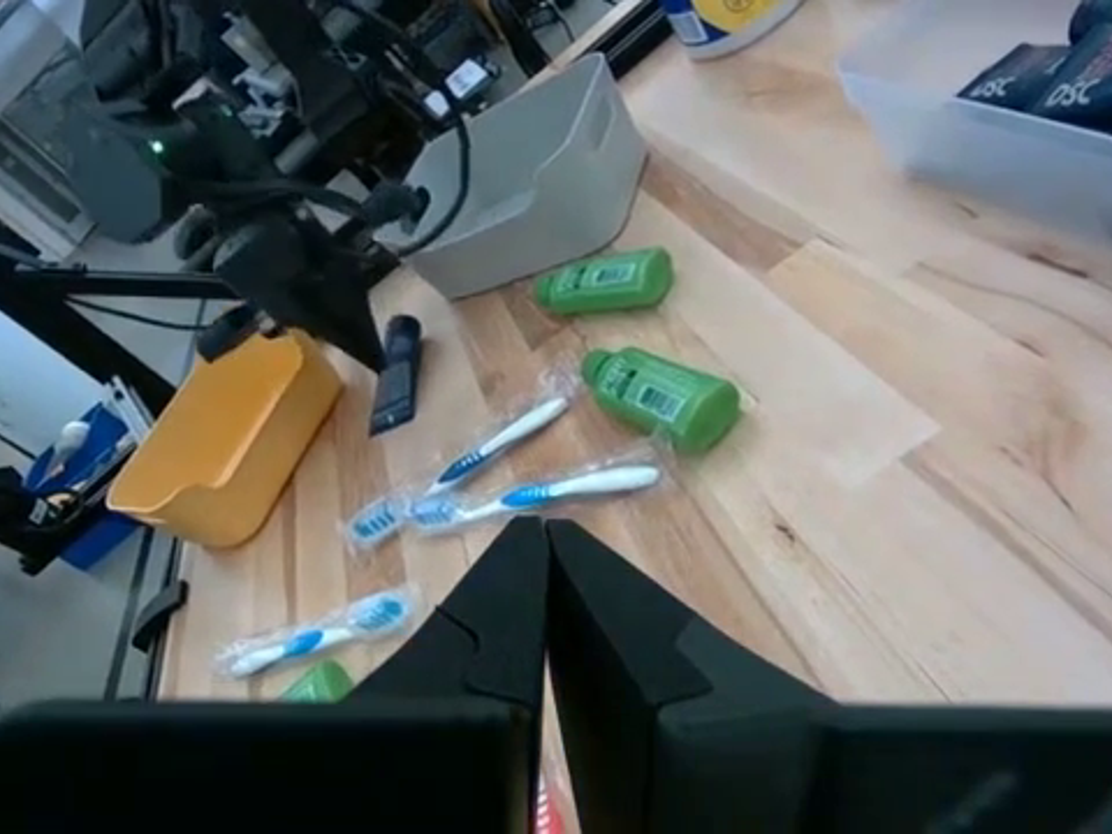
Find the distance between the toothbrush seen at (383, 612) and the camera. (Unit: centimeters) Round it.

42

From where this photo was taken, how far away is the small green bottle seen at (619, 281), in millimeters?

457

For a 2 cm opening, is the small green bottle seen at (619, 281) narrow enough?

No.

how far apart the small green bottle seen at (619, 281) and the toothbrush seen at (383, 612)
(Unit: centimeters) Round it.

24

